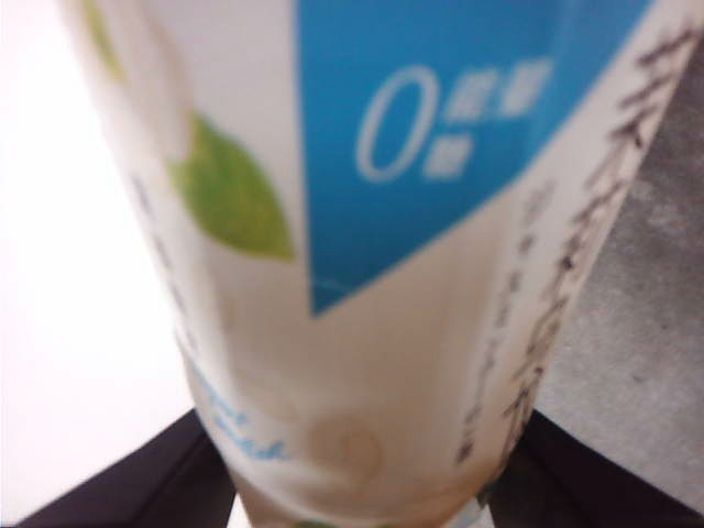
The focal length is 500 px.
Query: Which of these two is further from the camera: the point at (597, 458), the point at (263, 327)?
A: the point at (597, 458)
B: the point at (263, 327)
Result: A
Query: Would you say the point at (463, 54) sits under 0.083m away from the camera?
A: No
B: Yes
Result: B
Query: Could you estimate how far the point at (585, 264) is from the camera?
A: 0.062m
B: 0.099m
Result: A
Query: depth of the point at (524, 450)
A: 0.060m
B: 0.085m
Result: B
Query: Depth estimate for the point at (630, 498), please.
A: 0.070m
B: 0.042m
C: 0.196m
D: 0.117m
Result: A
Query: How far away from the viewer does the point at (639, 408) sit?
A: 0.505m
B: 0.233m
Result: B
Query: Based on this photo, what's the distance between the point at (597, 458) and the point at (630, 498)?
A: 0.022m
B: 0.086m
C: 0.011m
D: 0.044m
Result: C
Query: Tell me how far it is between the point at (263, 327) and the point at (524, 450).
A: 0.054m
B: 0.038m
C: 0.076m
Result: A
